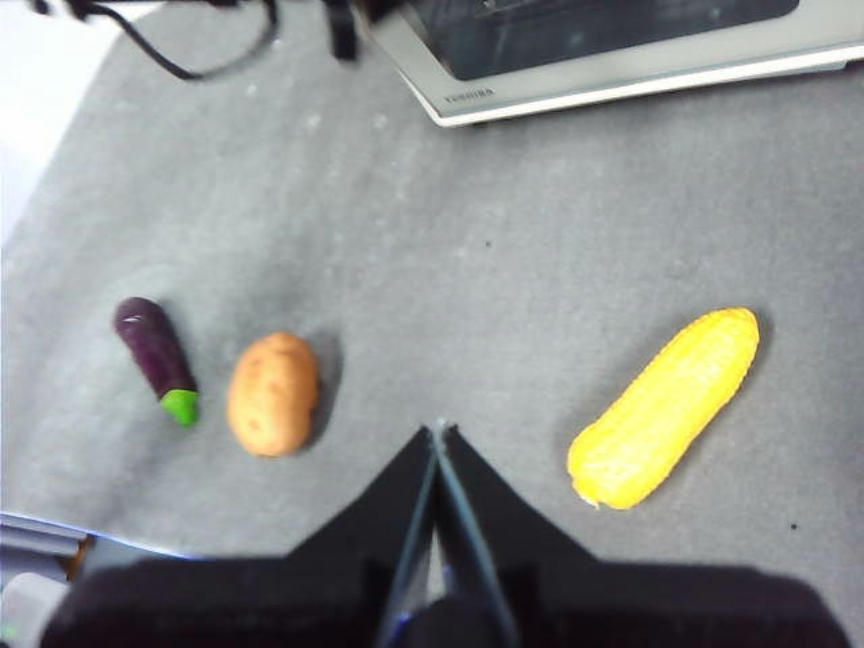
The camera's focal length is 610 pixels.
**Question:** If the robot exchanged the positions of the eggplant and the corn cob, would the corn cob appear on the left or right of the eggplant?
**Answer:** Left.

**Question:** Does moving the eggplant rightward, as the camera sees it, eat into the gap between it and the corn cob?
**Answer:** Yes.

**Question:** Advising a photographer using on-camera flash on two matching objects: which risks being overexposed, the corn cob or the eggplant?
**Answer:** The corn cob.

